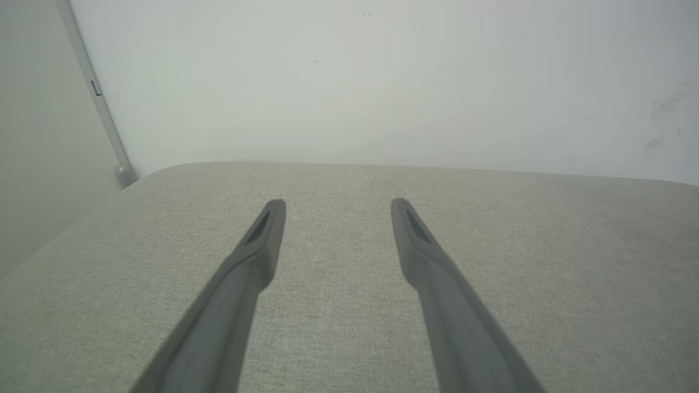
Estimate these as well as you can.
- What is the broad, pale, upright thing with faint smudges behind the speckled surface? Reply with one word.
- Wall
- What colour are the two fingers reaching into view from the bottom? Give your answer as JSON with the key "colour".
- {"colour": "grey"}
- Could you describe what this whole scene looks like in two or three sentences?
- Two grey gripper fingers reach forward over a plain, speckled grey-beige surface with nothing lying on it. Behind it is a pale wall with a few faint marks, and a light strip runs down at the upper left.
- dist the point at pixel <98, 103> to the point at <319, 85>? No need to be exact. Use a full sentence.
- The real-world distance between the point at pixel <98, 103> and the point at <319, 85> is approximately 58 centimeters.
